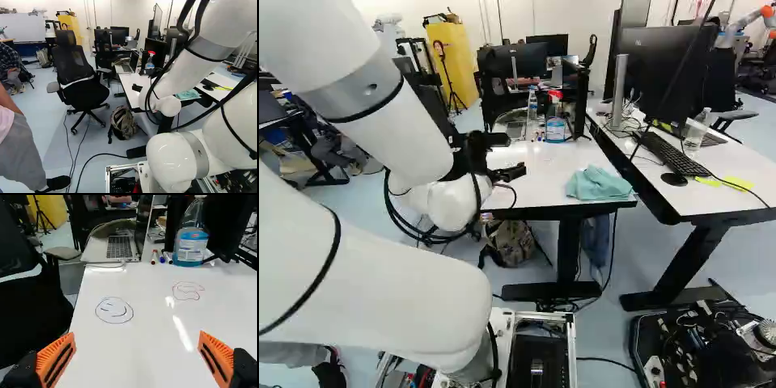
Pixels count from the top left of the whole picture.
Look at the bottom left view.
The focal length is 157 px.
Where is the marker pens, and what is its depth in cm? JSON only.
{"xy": [162, 258], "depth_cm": 59.9}
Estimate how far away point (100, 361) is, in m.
0.272
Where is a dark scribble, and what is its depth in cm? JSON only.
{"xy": [114, 310], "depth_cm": 38.3}
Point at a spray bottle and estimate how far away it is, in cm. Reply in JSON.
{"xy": [190, 246], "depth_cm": 53.0}
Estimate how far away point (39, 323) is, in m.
0.595
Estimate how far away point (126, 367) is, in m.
0.265
